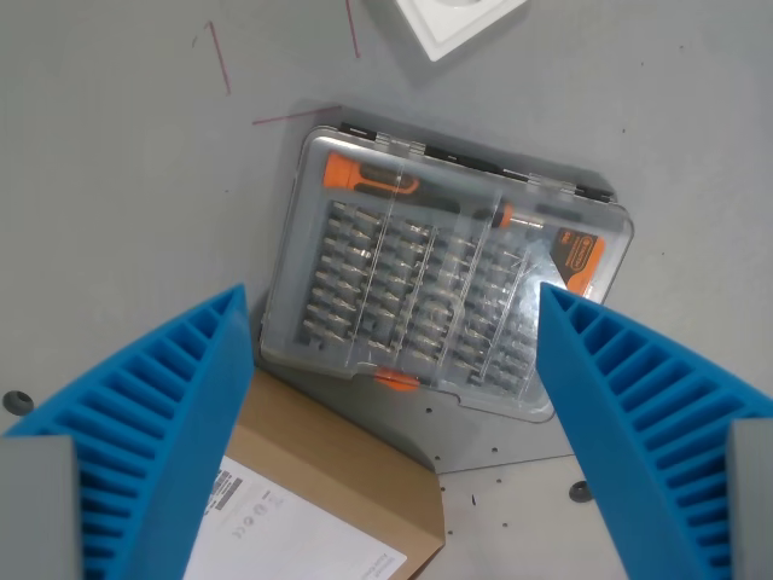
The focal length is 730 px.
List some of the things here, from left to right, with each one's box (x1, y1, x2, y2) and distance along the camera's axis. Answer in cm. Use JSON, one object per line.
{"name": "brown cardboard box", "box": [227, 371, 444, 580], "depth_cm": 38.8}
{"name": "clear plastic screwdriver set", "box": [261, 127, 633, 422], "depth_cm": 38.3}

